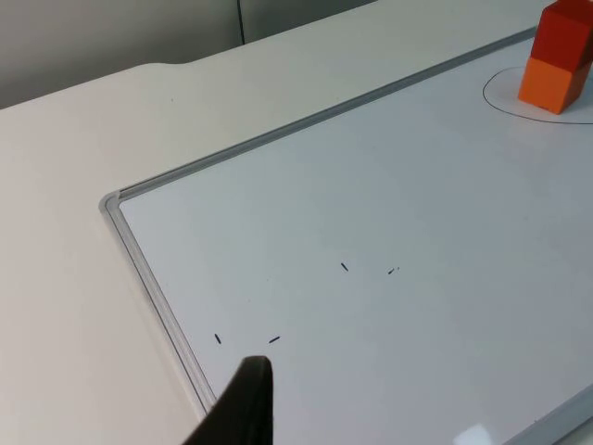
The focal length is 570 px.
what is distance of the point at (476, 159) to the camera Close to 0.568 m.
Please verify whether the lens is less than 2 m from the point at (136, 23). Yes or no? Yes.
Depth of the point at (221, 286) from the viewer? The camera is 0.477 m from the point at (221, 286).
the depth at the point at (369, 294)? Looks like 0.463 m.
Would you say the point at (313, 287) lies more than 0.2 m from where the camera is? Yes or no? Yes.
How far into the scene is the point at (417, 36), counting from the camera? Estimated at 0.744 m.
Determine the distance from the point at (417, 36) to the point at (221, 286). 0.457 m
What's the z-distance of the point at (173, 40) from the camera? 0.777 m from the camera.
